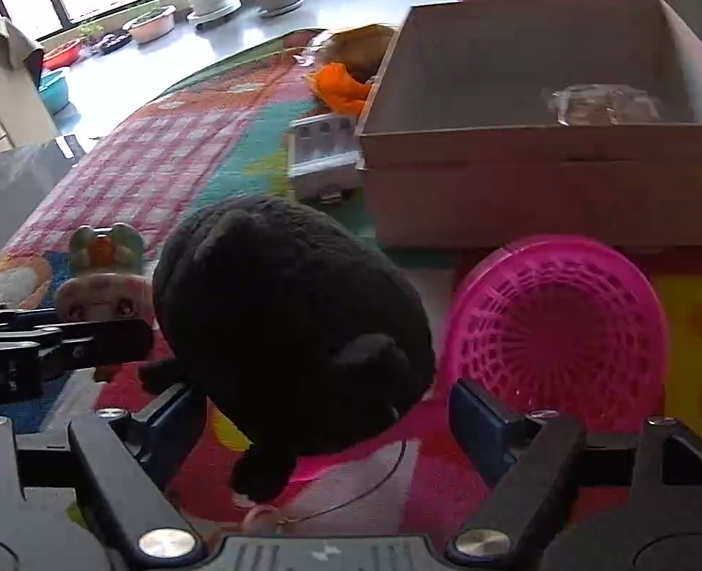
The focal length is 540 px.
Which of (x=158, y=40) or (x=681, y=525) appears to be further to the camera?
(x=158, y=40)

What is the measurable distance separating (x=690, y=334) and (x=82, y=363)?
0.252m

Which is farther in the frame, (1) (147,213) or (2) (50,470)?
(1) (147,213)

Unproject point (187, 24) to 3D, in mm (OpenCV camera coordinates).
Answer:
(-1005, -1608, 2937)

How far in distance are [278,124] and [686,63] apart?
310 mm

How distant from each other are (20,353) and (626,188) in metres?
0.252

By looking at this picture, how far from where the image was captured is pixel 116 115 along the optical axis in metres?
2.138

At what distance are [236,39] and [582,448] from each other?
2.749 meters

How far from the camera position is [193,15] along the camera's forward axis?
9.023 feet

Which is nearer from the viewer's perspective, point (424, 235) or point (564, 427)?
point (564, 427)

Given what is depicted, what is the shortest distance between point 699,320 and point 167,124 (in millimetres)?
459

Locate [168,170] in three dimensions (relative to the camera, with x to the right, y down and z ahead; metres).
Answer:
(-0.145, -0.091, 0.405)

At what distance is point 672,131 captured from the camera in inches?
7.62

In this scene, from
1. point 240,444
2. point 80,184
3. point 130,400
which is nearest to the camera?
point 240,444

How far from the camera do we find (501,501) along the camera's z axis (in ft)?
0.225

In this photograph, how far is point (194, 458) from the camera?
0.216m

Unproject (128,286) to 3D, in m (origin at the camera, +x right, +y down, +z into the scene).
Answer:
(-0.096, 0.001, 0.219)

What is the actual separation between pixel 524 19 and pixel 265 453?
356mm

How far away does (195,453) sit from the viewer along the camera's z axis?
217mm

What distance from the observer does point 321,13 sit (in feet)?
7.985

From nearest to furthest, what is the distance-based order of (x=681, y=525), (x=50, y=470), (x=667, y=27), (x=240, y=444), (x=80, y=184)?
(x=681, y=525), (x=50, y=470), (x=240, y=444), (x=667, y=27), (x=80, y=184)

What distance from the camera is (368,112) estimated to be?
254 millimetres

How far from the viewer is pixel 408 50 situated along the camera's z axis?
0.344 m
